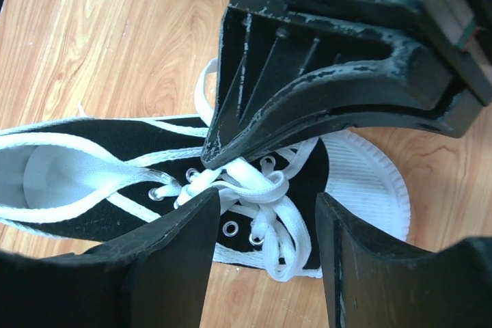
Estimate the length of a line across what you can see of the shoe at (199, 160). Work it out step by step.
Actual size ≈ 20.5 cm
Edge pixels: (21, 126), (409, 202)
Size in pixels = sqrt((409 - 21)^2 + (202 - 126)^2) = 395 px
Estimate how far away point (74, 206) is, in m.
0.14
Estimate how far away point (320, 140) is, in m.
0.16
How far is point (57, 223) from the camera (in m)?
0.15
